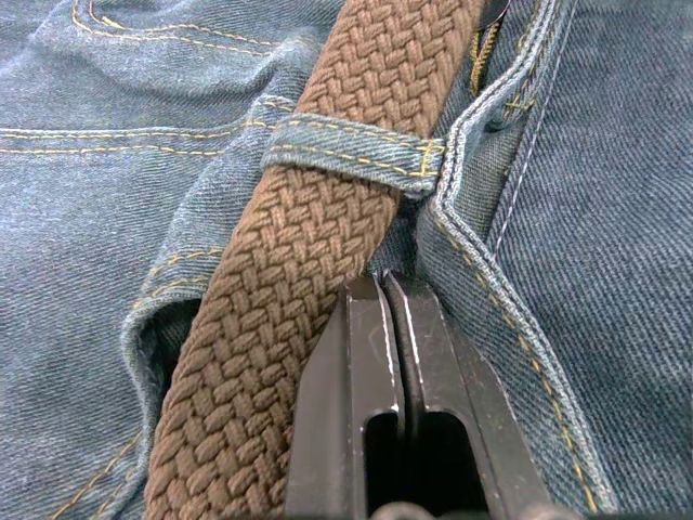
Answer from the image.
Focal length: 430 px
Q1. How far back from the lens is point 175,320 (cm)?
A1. 9 centimetres

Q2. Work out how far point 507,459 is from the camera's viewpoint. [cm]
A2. 6 centimetres

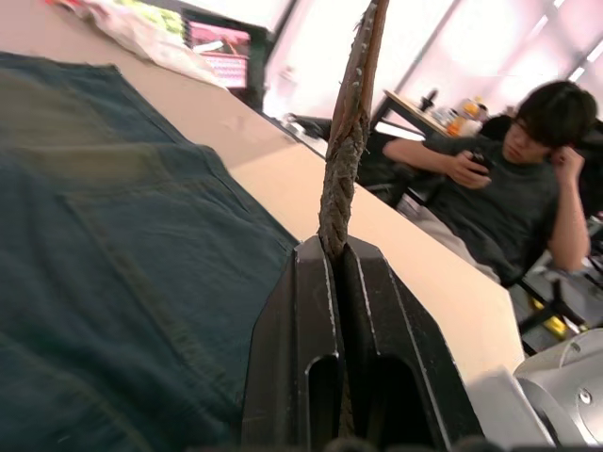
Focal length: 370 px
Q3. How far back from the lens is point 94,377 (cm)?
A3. 17 centimetres

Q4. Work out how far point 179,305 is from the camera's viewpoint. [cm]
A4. 23 centimetres

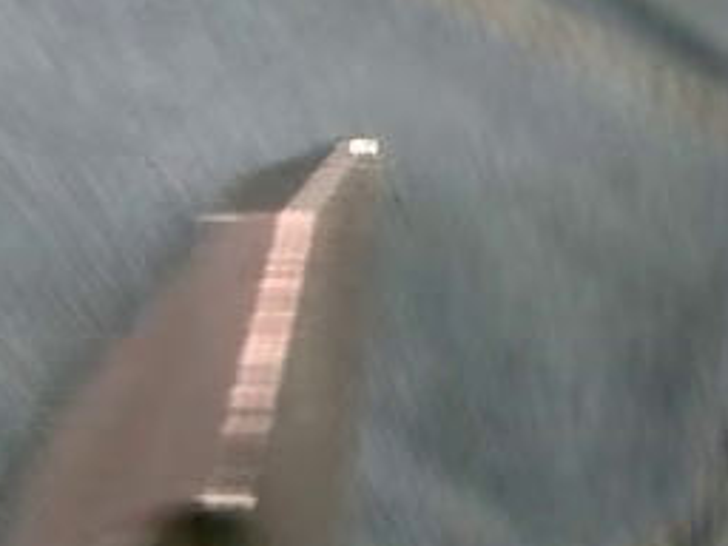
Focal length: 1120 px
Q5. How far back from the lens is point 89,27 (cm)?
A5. 15 centimetres

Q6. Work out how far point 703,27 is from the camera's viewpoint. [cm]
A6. 19 centimetres

